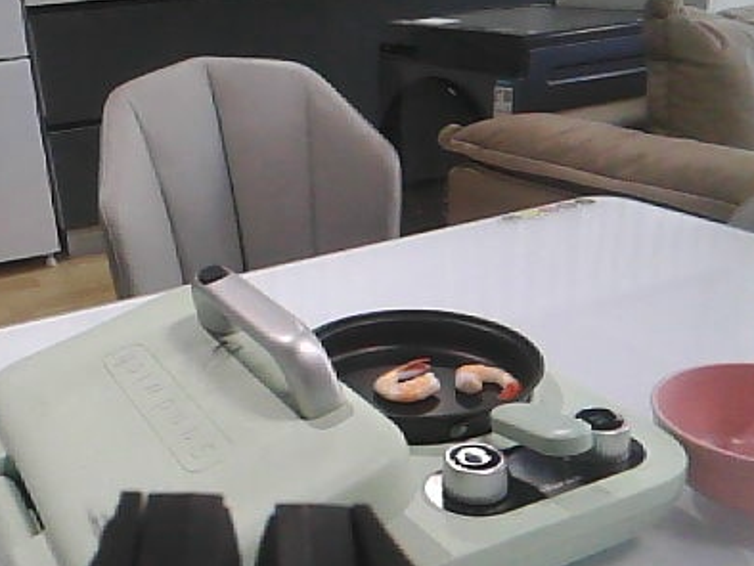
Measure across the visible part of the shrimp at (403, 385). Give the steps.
Physical size ≈ 3.8 cm
Opposite edges: (381, 395), (432, 373)
Size in the image = √((432 − 381)² + (395 − 373)²) = 56 px
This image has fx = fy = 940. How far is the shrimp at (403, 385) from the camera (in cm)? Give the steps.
Depth = focal length × physical size / size in the image = 940 × 3.8 / 56 = 63.8 cm
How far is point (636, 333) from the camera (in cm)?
81.3
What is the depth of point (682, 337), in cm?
79.9
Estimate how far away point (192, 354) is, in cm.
53.4
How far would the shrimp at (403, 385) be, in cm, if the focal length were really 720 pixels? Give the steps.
Depth = focal length × physical size / size in the image = 720 × 3.8 / 56 = 48.9 cm
